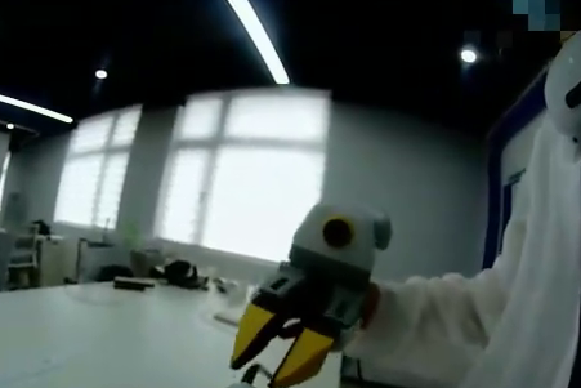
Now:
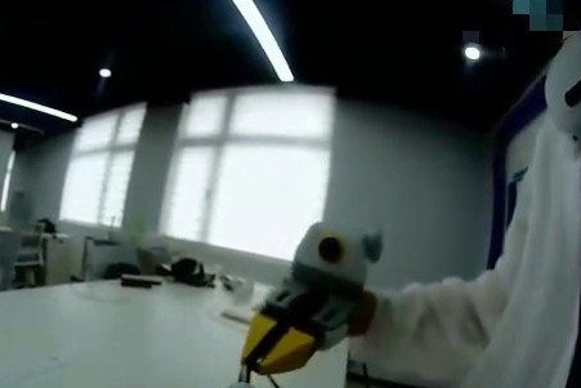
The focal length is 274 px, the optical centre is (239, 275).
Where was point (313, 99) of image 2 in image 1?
[309, 102]
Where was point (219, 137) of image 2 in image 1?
[214, 139]
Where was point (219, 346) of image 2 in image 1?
[212, 349]
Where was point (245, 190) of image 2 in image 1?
[239, 192]
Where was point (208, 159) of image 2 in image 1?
[202, 161]
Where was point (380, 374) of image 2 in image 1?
[375, 376]
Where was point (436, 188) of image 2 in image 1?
[430, 191]
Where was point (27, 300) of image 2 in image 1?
[20, 302]
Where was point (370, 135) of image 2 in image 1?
[365, 139]
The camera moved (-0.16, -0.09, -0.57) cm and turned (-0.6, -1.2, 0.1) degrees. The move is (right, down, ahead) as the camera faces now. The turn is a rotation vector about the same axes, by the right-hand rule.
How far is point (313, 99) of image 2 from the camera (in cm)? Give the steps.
Match in image 1: (309, 102)
Lens distortion: too large to triangulate
Depth by eye ≈ 217.9 cm
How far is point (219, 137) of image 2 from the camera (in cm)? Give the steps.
Match in image 1: (214, 139)
Lens distortion: too large to triangulate
Depth by eye ≈ 257.9 cm
